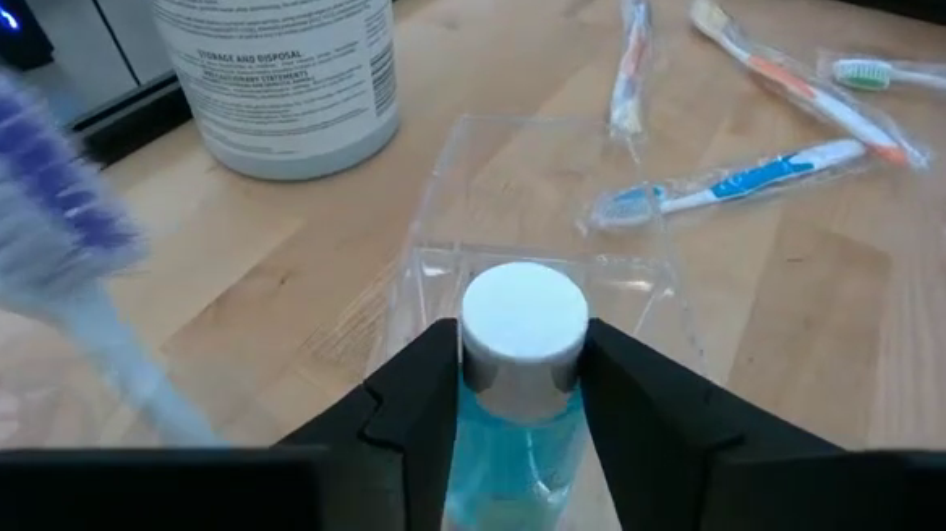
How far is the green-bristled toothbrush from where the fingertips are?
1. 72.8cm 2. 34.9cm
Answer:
2.
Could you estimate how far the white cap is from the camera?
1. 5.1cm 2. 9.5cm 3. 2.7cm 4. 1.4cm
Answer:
2.
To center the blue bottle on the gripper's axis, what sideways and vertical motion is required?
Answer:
0.1cm to the right and 1.4cm down
